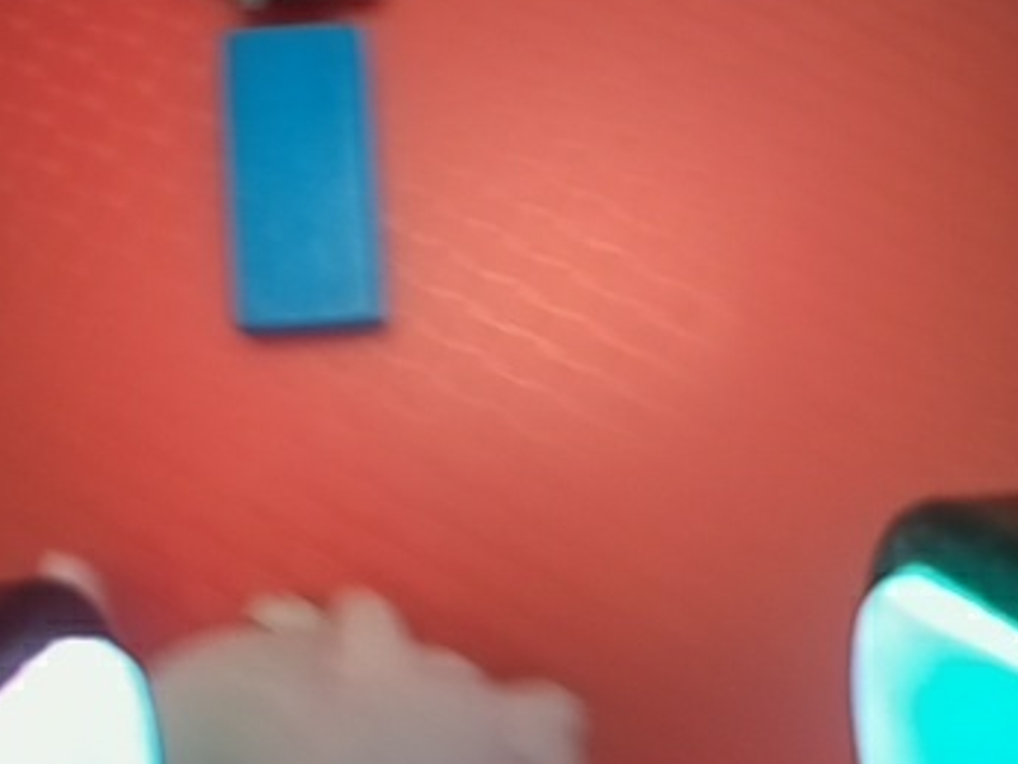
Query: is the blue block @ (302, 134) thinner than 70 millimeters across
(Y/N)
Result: Y
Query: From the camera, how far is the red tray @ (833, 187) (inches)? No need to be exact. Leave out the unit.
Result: 8
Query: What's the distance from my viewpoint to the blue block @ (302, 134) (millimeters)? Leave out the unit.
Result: 193
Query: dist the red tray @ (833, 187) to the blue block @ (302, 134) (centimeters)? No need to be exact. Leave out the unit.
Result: 11
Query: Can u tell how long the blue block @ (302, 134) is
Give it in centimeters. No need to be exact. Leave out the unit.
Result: 6
